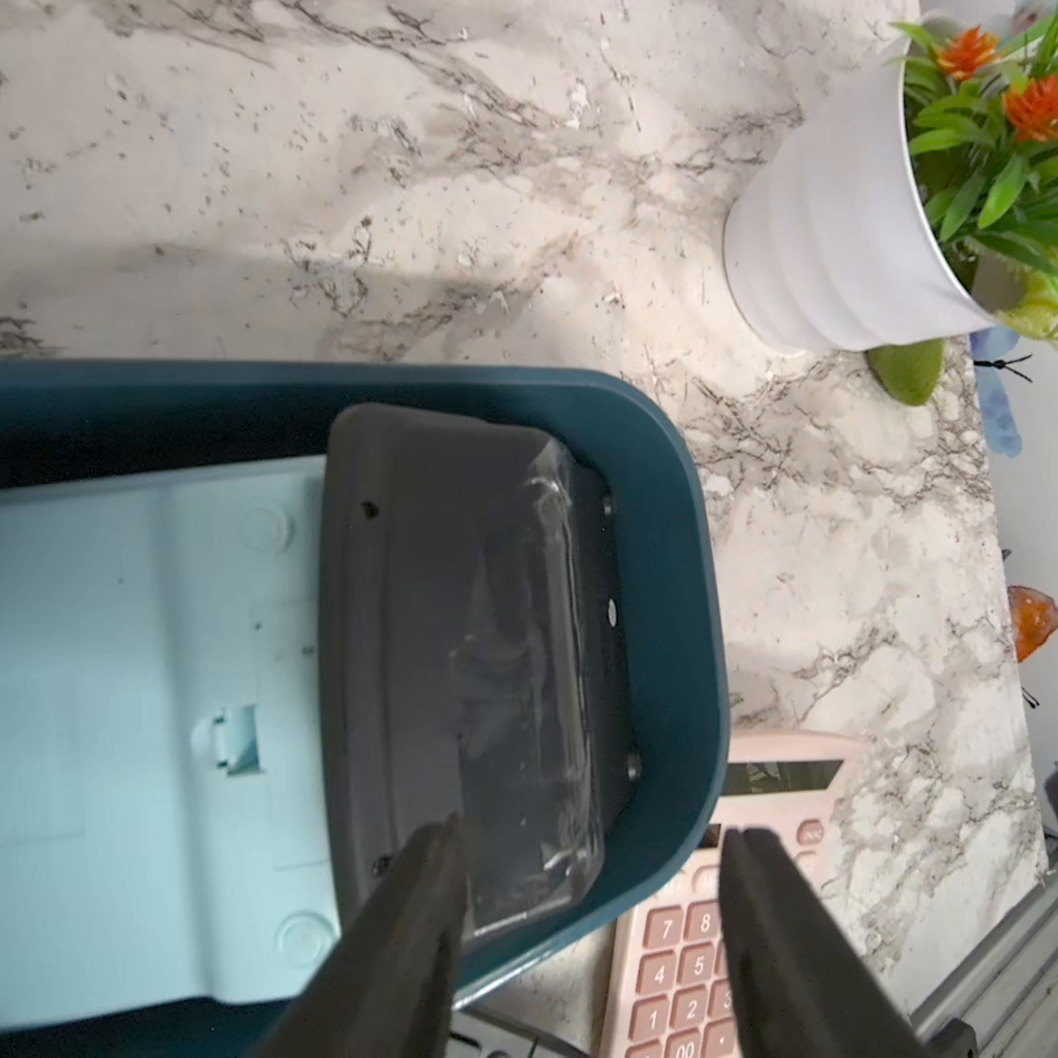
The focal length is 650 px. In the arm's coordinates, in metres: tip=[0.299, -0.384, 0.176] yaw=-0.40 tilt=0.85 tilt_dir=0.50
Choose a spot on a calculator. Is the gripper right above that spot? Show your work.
Calculator: at (669, 982)
Where the gripper would land: (431, 770)
Gap right in the picture: about 0.139 m
Gap up in the picture: about -0.112 m
Picture right, in the arm's axes = (cos(yaw), sin(yaw)) = (cos(-0.40), sin(-0.40)) = (0.921, -0.389)
Picture up, in the arm's axes = (-sin(yaw), cos(yaw)) = (0.389, 0.921)
Move = gap right * picture right + gap up * picture up = 0.139 * (0.921, -0.389) + (-0.112) * (0.389, 0.921) = (0.084, -0.157) m
Target = tip + move = (0.299, -0.384) + (0.084, -0.157) = (0.383, -0.541) m
Length of the move = sqrt(0.084^2 + (-0.157)^2) = 0.178 m
Lined up (within 0.02 m)? 0.178 >= 0.02, so no
